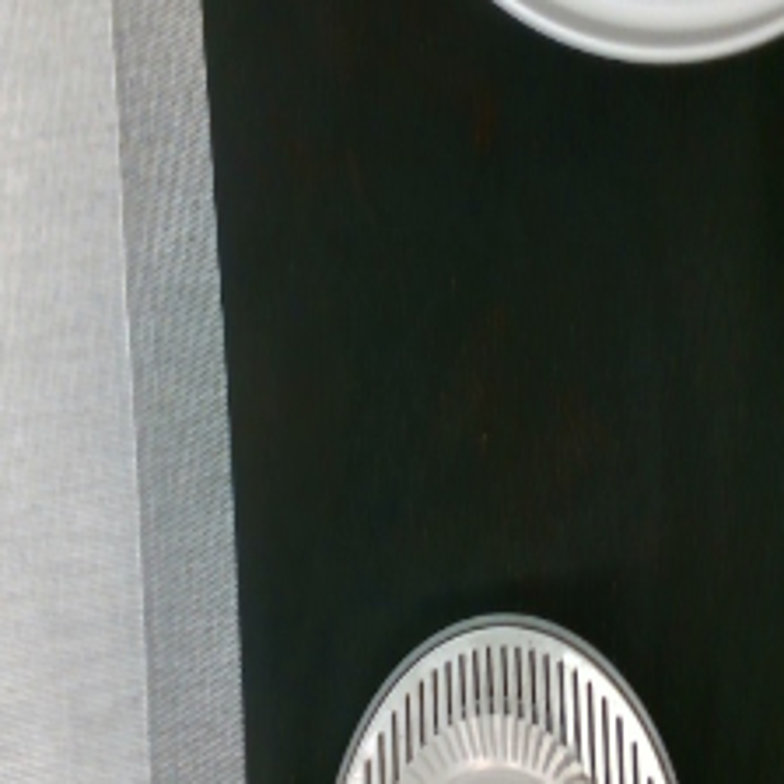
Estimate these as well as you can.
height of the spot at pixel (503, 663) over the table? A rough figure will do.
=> Roughly 0.02 m.
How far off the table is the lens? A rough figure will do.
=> Roughly 0.38 m.
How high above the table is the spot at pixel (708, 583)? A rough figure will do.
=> Roughly 0.00 m.
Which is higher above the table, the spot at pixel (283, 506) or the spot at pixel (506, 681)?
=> The spot at pixel (506, 681).
